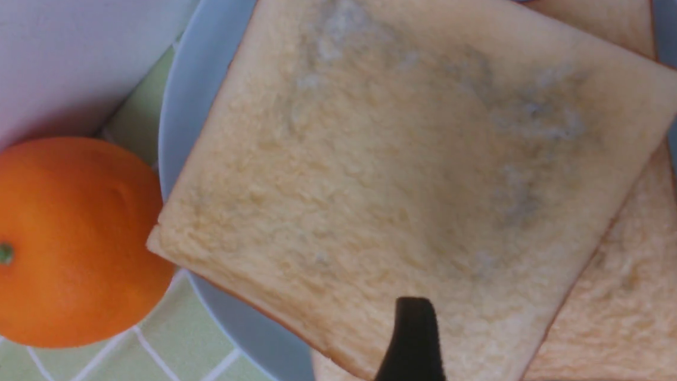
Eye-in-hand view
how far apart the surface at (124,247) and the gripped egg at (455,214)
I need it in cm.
gripped egg not found
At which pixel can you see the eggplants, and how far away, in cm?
no eggplants in this image
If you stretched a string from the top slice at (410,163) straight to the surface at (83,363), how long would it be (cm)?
18.2
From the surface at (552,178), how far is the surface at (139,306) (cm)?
15.3
